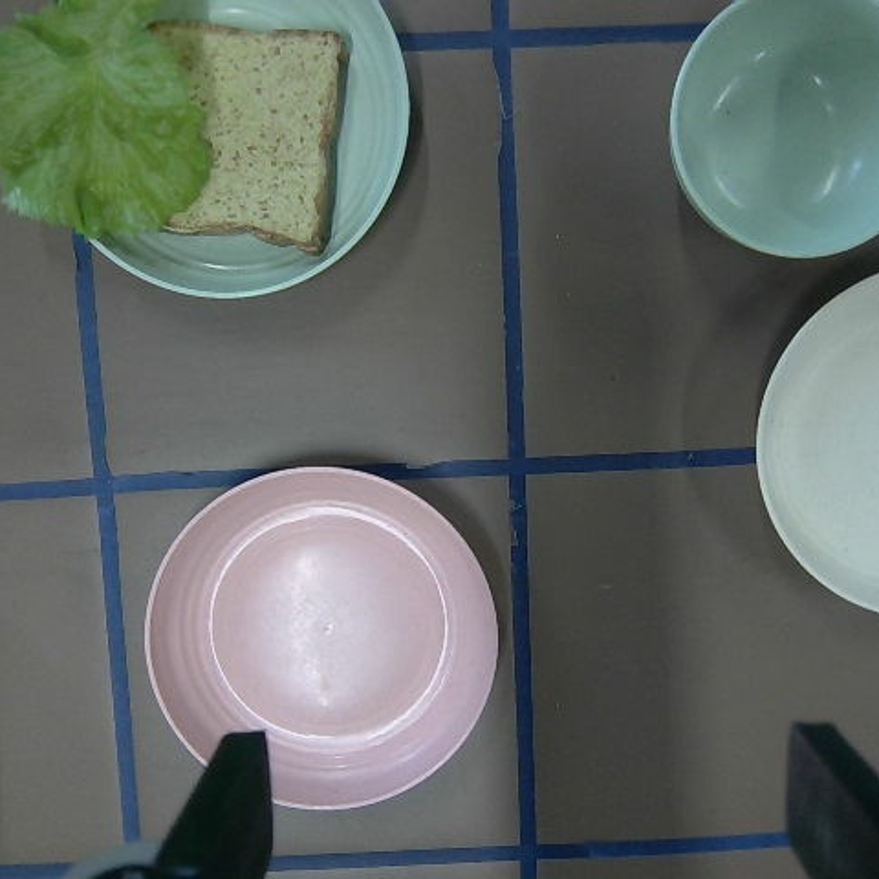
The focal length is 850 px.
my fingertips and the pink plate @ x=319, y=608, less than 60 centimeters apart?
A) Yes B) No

A

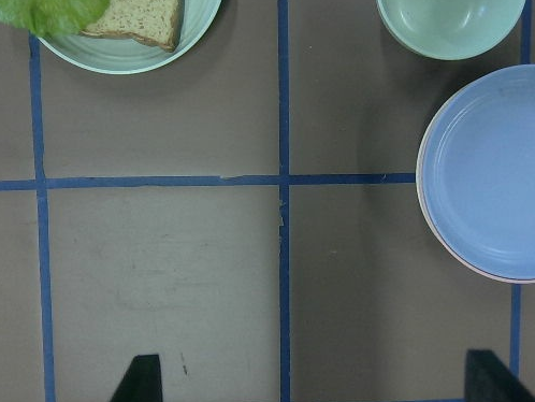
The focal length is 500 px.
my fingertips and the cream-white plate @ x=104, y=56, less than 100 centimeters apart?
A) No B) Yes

B

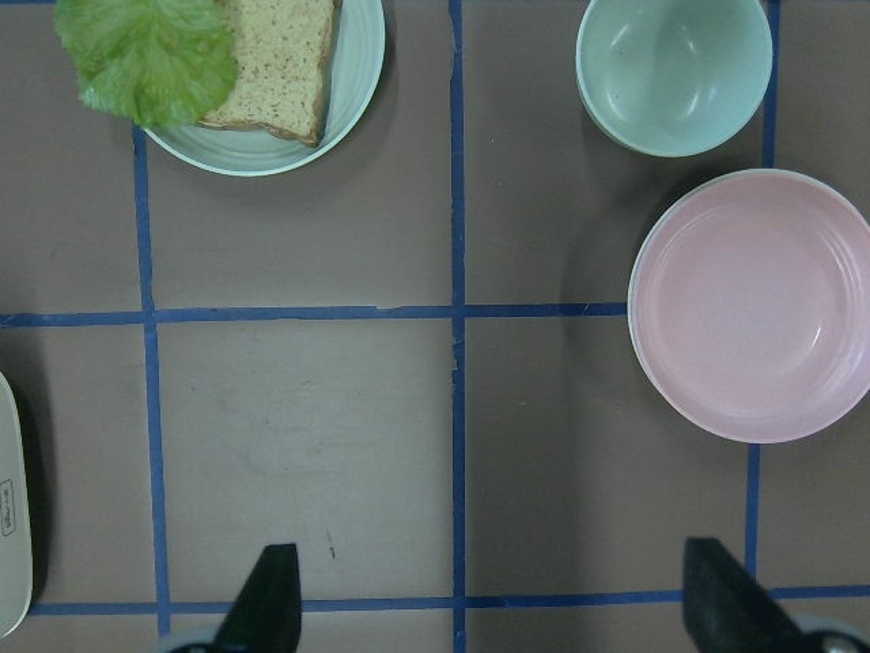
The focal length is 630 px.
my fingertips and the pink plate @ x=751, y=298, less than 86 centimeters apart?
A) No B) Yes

B

